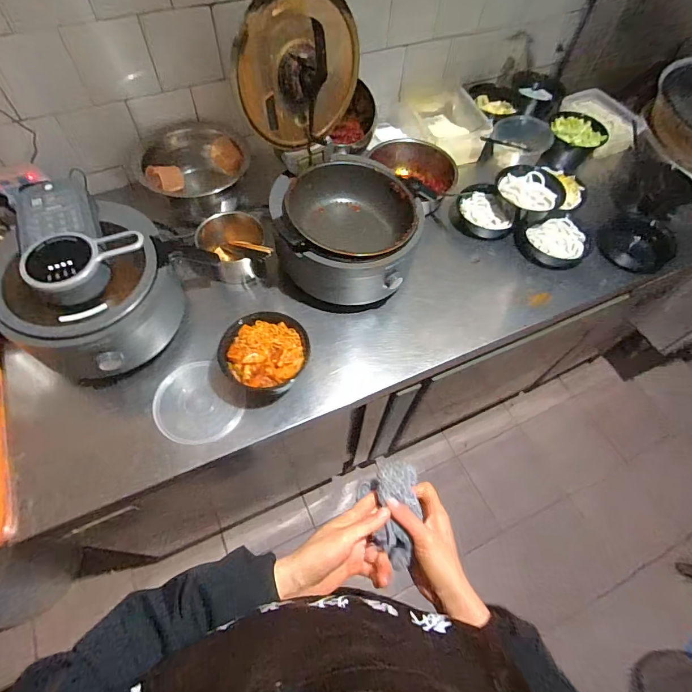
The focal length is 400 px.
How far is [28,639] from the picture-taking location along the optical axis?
4.112ft

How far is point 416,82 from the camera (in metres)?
1.289

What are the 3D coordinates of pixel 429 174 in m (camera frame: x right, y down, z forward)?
(0.238, -0.491, 1.151)

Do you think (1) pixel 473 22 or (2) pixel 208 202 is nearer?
(2) pixel 208 202

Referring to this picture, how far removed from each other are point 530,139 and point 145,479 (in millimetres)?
1366

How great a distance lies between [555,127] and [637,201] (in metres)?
0.333

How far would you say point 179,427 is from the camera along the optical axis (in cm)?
79.4

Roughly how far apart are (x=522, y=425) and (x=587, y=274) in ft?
2.989

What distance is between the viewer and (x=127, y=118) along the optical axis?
3.263 ft

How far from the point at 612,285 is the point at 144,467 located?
3.924 ft

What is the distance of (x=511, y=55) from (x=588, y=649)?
2.470 meters

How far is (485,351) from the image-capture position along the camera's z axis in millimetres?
932

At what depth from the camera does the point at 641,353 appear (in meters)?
1.750

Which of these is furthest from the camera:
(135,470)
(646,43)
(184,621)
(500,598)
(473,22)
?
(500,598)

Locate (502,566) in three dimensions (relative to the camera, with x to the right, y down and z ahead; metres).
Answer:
(0.773, 1.092, 2.022)

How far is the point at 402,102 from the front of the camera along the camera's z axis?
130.8cm

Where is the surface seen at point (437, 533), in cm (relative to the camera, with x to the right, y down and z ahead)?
(10.7, 22.0, 47.7)

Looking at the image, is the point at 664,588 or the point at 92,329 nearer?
the point at 92,329

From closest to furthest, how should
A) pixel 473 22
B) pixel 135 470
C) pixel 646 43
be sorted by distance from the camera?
1. pixel 135 470
2. pixel 473 22
3. pixel 646 43

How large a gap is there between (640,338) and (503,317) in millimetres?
1018

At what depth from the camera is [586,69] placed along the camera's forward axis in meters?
1.471

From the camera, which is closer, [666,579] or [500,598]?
[666,579]

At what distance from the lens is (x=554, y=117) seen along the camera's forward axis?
1.303 m
